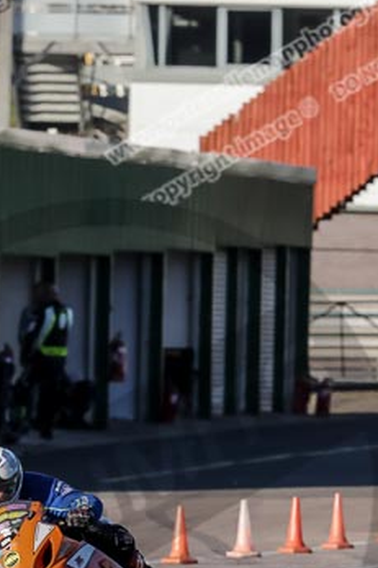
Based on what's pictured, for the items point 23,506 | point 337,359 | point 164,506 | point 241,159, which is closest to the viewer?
point 23,506

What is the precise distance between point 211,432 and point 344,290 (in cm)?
2160

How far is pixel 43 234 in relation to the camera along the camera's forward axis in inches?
1383

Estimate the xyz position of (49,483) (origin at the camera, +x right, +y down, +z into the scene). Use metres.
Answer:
(-0.73, 1.04, 12.63)

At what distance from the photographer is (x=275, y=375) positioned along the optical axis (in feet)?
144

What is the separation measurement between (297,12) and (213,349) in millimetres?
24424

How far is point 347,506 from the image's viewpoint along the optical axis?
25.6m

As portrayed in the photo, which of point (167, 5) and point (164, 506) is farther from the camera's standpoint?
point (167, 5)

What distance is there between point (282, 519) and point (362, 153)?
2449 centimetres

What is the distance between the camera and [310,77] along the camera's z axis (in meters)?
48.2

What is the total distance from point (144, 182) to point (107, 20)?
1119 inches

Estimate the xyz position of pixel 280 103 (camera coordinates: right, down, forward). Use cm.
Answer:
(184, -361, 4865)

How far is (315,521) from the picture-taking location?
23981 mm

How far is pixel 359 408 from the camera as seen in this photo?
4468 cm

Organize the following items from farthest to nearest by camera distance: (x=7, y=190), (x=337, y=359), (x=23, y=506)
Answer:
(x=337, y=359), (x=7, y=190), (x=23, y=506)

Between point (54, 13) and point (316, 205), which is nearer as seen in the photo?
point (316, 205)

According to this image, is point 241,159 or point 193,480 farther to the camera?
point 241,159

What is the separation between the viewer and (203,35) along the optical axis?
212 feet

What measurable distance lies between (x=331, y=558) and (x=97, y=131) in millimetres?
47042

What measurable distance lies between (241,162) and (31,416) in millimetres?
10534

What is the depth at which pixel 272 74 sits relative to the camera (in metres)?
64.4

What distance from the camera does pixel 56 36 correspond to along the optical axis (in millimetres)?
66608

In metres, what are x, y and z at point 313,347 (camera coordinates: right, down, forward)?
(2.79, 1.43, 54.63)
